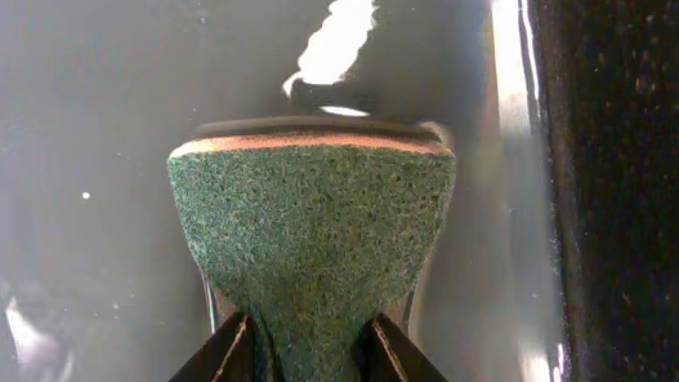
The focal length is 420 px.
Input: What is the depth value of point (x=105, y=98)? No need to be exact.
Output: 9 centimeters
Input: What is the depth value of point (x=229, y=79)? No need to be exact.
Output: 10 centimeters
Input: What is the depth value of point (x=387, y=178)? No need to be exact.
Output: 8 centimeters
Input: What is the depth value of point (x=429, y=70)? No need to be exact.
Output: 10 centimeters
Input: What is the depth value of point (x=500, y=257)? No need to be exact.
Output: 11 centimeters
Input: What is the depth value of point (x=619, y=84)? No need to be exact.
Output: 8 centimeters
